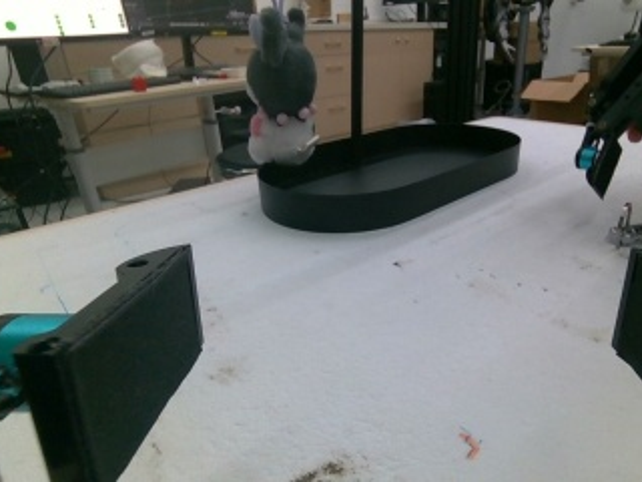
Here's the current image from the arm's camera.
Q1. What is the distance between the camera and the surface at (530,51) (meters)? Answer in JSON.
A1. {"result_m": 3.20}

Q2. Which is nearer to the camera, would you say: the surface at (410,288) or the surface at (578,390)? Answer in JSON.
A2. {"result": "surface at (578,390)"}

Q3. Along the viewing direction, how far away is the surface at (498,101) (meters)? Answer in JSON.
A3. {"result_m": 3.35}

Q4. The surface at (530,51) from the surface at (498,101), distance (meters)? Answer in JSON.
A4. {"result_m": 0.43}

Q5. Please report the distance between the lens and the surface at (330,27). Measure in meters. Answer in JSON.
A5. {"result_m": 2.74}

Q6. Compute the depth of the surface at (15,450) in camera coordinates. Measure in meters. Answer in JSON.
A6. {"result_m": 0.17}

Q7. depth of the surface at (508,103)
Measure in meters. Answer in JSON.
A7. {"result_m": 3.31}

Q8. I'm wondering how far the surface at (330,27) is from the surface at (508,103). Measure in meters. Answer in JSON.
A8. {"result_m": 1.55}

